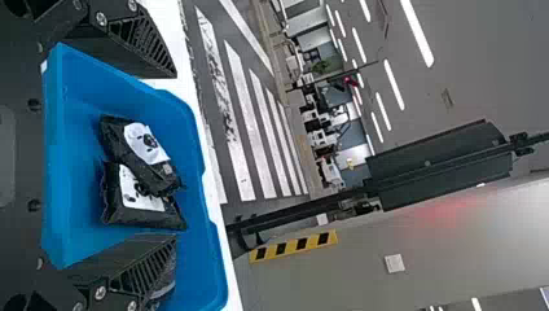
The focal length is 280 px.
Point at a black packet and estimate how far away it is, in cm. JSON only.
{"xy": [134, 149], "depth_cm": 37.2}
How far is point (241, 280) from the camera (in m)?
2.218
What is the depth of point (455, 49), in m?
3.414
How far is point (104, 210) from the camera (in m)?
0.339
